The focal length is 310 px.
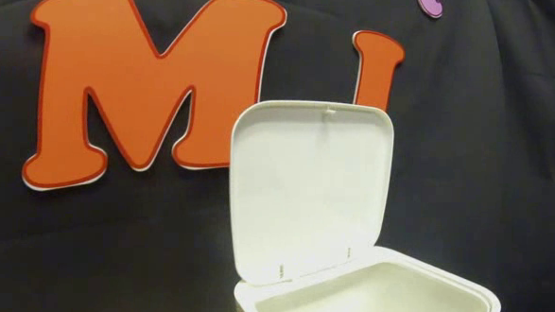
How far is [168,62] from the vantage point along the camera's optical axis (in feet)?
1.231

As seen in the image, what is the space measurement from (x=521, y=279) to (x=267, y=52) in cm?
96.6

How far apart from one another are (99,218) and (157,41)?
0.918ft

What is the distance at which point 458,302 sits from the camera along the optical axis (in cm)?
24.0

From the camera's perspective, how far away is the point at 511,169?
0.713 metres

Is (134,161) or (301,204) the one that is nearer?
(301,204)

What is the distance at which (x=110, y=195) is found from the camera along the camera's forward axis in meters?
0.363

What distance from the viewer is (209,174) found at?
1.478ft

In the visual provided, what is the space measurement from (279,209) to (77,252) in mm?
303

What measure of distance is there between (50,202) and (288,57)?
42.8 cm

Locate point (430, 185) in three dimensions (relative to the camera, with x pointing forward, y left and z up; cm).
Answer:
(74.1, -41.3, -7.7)

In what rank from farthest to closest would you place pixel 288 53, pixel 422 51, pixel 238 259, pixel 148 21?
pixel 422 51 > pixel 288 53 > pixel 148 21 > pixel 238 259

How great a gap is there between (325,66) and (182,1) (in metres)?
0.280

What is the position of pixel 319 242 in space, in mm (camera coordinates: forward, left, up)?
(305, -44, -103)

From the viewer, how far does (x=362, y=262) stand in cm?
32.9

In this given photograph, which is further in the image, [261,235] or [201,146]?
[201,146]

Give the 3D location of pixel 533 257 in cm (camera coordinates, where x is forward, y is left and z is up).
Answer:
(60.8, -76.1, -29.3)

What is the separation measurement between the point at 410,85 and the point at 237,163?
1.959 feet

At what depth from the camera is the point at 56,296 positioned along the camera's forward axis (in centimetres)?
31.2

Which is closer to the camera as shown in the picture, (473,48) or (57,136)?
(57,136)

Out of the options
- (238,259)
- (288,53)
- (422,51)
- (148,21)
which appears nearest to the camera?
(238,259)

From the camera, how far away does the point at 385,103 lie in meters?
0.637

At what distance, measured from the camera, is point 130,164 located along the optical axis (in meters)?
0.375
